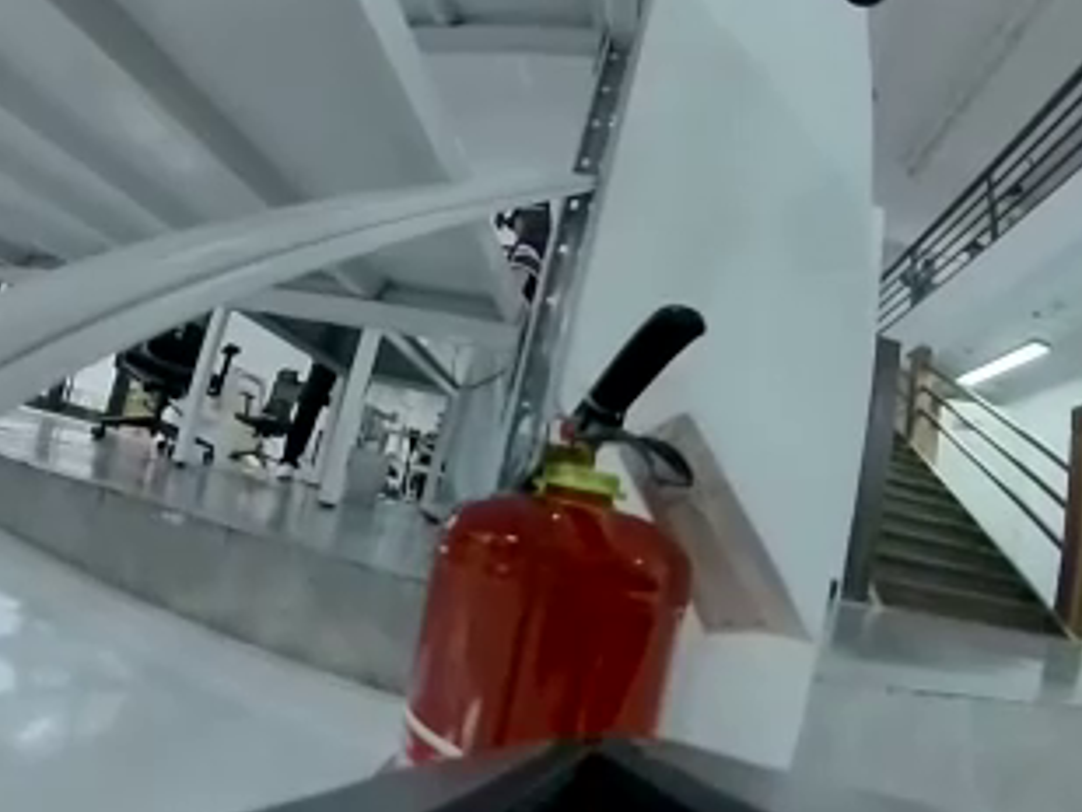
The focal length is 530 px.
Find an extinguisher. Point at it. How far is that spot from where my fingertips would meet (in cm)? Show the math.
Where the fingertips would meet: at (636, 722), depth ≈ 11.0 cm
Extinguisher: at (558, 593), depth ≈ 21.4 cm
Forward = object depth - fingertip depth = 21.4 - 11.0 = 10.4 cm
Right of the fingertips ≈ -2.5 cm
Down from the fingertips ≈ -0.7 cm
Total distance = √(forward² + right² + down²) = √(10.4² + (-2.5)² + (-0.7)²) = 10.7 cm
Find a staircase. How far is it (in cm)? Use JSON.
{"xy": [940, 565], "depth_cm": 269.5}
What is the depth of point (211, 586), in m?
0.541
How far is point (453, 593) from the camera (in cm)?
22.3
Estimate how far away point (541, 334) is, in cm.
51.6
